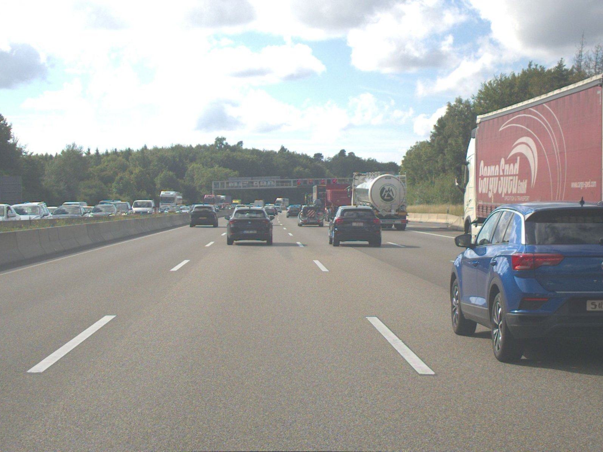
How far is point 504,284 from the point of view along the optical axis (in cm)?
1244

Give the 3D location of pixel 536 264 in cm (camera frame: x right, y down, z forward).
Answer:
(200, 32, 1102)

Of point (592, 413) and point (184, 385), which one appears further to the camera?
point (184, 385)

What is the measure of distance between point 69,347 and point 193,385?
320 centimetres

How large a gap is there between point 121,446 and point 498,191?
28.5m

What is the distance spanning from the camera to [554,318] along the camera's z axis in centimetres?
1061

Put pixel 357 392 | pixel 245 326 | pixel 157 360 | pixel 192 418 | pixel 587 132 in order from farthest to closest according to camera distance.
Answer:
pixel 587 132 → pixel 245 326 → pixel 157 360 → pixel 357 392 → pixel 192 418

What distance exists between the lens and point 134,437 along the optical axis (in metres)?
8.43

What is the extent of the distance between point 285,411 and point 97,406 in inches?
56.9

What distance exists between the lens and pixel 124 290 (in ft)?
73.7

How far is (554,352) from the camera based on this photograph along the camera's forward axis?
1070 centimetres

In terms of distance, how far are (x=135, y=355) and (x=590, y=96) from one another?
1536 centimetres

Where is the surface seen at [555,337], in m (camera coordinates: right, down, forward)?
(2.08, 0.91, 10.66)

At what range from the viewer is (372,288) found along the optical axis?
23.4 m

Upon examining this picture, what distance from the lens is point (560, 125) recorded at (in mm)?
28495

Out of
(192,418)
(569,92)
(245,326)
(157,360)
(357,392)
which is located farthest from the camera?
(569,92)

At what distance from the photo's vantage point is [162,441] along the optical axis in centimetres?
821

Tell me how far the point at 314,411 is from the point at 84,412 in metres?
1.69

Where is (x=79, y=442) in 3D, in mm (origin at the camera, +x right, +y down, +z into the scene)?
(-1397, 1350, 8102)

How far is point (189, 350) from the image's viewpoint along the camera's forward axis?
13425 millimetres

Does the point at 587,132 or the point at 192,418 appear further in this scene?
the point at 587,132

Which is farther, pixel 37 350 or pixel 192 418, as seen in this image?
pixel 37 350

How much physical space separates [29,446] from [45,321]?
8.54m
